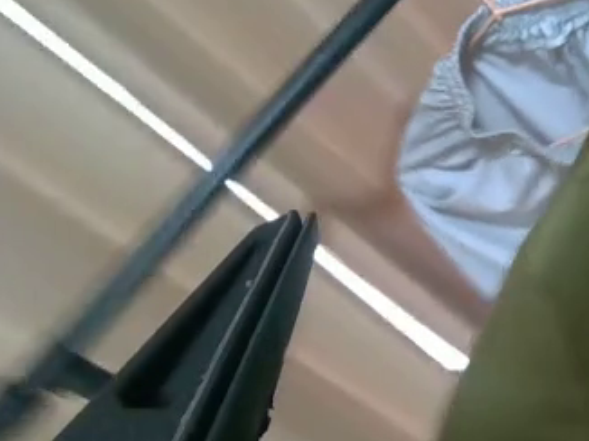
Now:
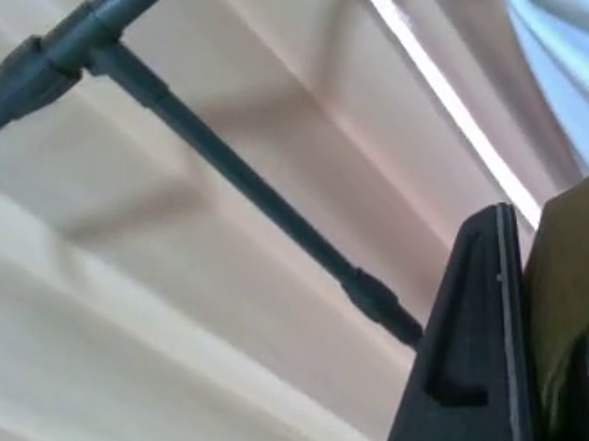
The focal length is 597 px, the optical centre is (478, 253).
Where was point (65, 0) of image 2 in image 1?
[21, 324]
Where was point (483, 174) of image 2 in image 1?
[437, 366]
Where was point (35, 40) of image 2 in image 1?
[2, 380]
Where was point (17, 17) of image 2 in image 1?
out of view
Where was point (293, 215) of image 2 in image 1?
out of view
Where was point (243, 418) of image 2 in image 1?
out of view
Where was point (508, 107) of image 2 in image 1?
[444, 302]
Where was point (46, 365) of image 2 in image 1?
out of view
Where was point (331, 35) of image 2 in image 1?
hidden
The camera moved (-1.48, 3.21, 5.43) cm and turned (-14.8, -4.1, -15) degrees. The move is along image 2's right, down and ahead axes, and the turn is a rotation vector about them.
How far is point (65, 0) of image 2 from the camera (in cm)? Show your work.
Same point in image 1: (21, 324)
Lens distortion: small
With the camera's turn undone = (21, 324) rotated by (14.8, 4.1, 15) degrees = (91, 58)
Parallax in y = 58 - 0 = 58 px
Pixels from centre = 58 - 253 = -195 px
Depth = (focal length * move down - pixels from centre * move ahead) / parallax = (597 * 3.21 - (-195) * 5.43) / 58 = (1916.37 - (-1058.85)) / 58 = 2975.22 / 58 = 51.3 cm
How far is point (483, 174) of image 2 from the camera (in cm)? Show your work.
Same point in image 1: (437, 366)
Lens distortion: small
With the camera's turn undone = (437, 366) rotated by (14.8, 4.1, 15) degrees = (472, 203)
Parallax in y = 203 - 174 = 29 px
Pixels from centre = 203 - 253 = -50 px
Depth = (focal length * move down - pixels from centre * move ahead) / parallax = (597 * 3.21 - (-50) * 5.43) / 29 = (1916.37 - (-271.5)) / 29 = 2187.87 / 29 = 75.4 cm
